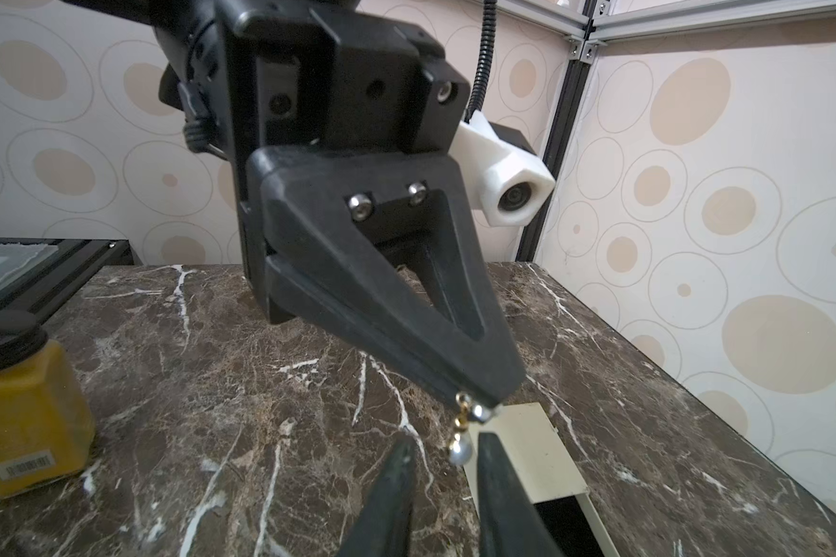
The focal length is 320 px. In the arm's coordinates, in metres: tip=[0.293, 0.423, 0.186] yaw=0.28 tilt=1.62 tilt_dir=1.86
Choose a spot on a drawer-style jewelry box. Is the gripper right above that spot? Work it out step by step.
Drawer-style jewelry box: at (528, 445)
Going straight down, the gripper lands at: (447, 452)
Error right in the image ≈ 0.096 m
Error up in the image ≈ 0.120 m
Image right, in the arm's axes = (cos(yaw), sin(yaw)) = (cos(0.28), sin(0.28)) = (0.961, 0.276)
Image up, in the arm's axes = (-sin(yaw), cos(yaw)) = (-0.276, 0.961)
Move = error right × image right + error up × image up = 0.096 × (0.961, 0.276) + 0.120 × (-0.276, 0.961) = (0.059, 0.142) m
Goal = tip + move = (0.293, 0.423) + (0.059, 0.142) = (0.352, 0.565) m
Distance to move = √(0.059² + 0.142²) = 0.154 m
Lined up (within 0.02 m)? 0.154 ≥ 0.02, so no
